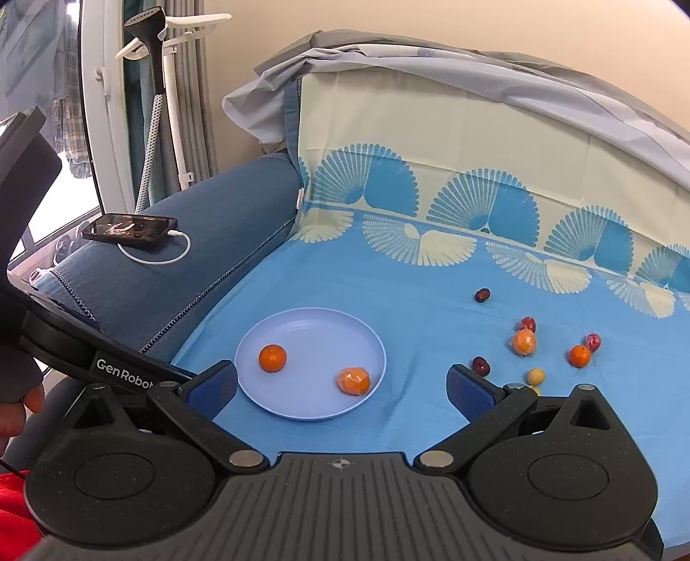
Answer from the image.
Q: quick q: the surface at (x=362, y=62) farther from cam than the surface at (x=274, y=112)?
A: Nope
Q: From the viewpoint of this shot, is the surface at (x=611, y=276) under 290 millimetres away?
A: Nope
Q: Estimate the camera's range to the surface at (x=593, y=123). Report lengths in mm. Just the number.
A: 490
